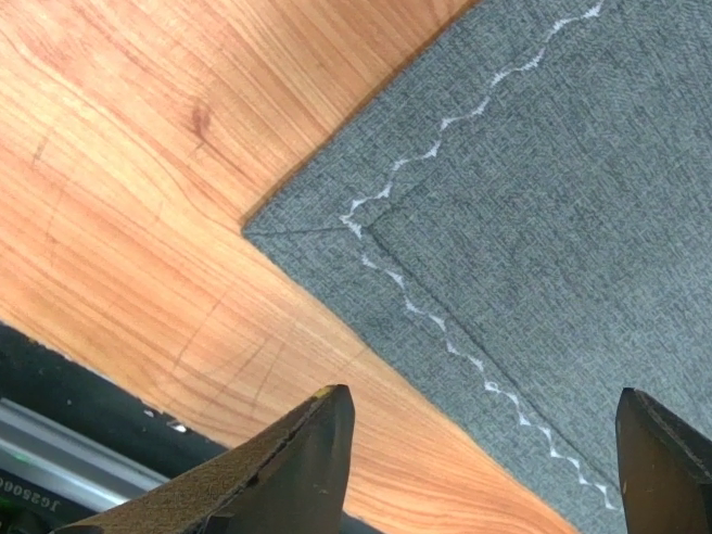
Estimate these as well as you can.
Question: How far into the scene is the point at (x=35, y=124), counting from the camera, in cm? Round it. Leave out the unit.
Answer: 21

Question: How far into the scene is the point at (x=219, y=165), counting from the camera, in cm? Round it. Leave out the unit.
Answer: 22

Question: How far into the scene is the point at (x=381, y=198), counting from the camera, in cm? Round it. Leave out the unit.
Answer: 22

Question: How far into the scene is the point at (x=709, y=140), counting from the camera, in cm? Round it. Leave out the unit.
Answer: 22

Question: How far into the scene is the point at (x=423, y=134), counting from the camera, in cm? Round it. Leave out the unit.
Answer: 22

Question: How far into the scene is the point at (x=226, y=11), counting from the camera, in cm? Round it. Leave out the unit.
Answer: 20

Question: Next, the distance between the point at (x=226, y=11) and the point at (x=423, y=134). Report lengths in cm. Round it. Leave out the unit.
Answer: 6

Question: How far is the point at (x=381, y=198) away from the point at (x=709, y=140), in cm? Round it. Leave out the unit.
Answer: 11

